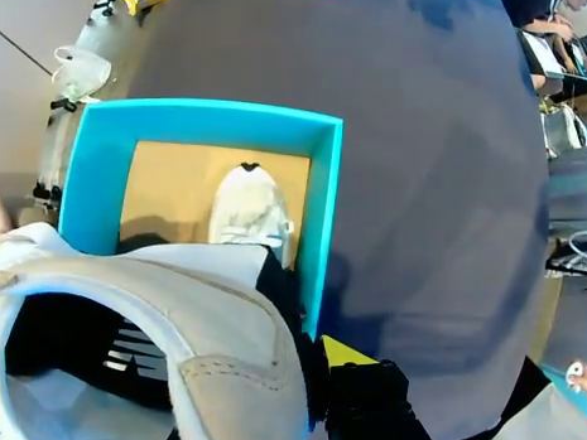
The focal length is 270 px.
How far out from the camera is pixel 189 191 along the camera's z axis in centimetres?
36.7

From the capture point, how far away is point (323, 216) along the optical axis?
0.254m

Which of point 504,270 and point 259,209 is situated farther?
point 504,270

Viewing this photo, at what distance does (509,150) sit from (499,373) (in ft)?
1.768

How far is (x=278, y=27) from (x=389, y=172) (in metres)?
0.335

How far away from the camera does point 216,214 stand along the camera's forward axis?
30.7 cm

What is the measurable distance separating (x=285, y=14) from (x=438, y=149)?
0.385 metres

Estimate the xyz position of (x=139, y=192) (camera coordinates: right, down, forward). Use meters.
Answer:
(-0.234, -0.045, 0.357)

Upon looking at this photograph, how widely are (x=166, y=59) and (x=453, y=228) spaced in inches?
23.57

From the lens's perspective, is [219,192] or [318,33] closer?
[219,192]

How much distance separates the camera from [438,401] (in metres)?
0.404

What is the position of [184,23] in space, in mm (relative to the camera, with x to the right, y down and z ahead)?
(-211, -386, 383)

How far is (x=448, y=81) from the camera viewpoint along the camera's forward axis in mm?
434

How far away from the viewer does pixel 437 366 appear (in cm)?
40.5

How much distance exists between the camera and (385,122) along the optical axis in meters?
0.411

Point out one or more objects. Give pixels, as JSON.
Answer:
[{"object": "white shoe", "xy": [206, 401]}]

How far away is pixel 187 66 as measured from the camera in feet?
1.246

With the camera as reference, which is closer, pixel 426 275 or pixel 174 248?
pixel 174 248
